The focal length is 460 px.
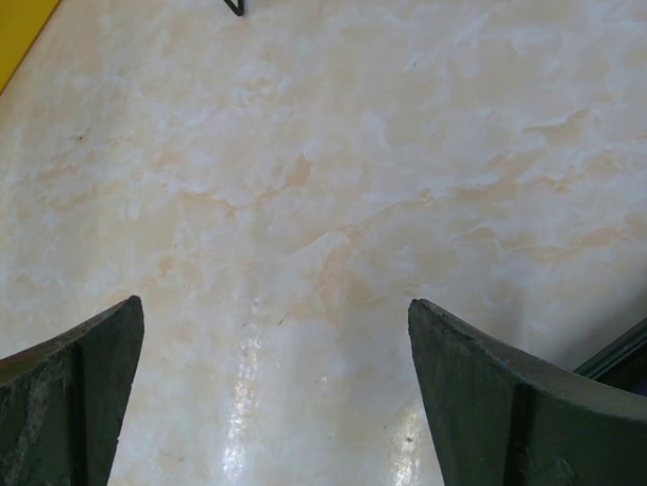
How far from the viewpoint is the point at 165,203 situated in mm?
319

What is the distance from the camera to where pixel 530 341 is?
0.22 m

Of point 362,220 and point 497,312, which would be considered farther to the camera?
point 362,220

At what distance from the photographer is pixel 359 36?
0.29 m

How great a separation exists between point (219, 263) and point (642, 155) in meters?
0.23

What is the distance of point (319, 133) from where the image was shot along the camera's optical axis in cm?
28.3

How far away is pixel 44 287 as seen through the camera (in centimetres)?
35.1

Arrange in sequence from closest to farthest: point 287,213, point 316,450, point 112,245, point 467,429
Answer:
point 467,429
point 316,450
point 287,213
point 112,245

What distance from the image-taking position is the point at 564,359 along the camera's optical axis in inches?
8.26

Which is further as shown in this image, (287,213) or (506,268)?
(287,213)

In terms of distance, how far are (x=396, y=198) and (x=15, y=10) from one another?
0.40m

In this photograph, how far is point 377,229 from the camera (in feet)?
0.84

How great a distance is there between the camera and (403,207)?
0.830 feet

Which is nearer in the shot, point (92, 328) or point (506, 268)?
point (92, 328)

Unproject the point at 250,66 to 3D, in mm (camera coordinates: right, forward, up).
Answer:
(-51, 316, 123)

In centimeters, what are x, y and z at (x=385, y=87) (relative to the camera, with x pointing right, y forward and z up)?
(3.6, 27.3, 9.1)

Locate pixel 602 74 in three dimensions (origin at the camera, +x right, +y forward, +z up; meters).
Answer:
(0.133, 0.230, 0.080)

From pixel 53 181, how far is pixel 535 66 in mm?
365

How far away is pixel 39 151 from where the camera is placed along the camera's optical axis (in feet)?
1.28

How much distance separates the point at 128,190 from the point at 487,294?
0.26 m

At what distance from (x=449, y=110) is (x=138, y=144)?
228mm

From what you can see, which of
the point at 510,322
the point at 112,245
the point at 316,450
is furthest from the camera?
the point at 112,245

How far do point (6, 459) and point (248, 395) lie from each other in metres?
0.20
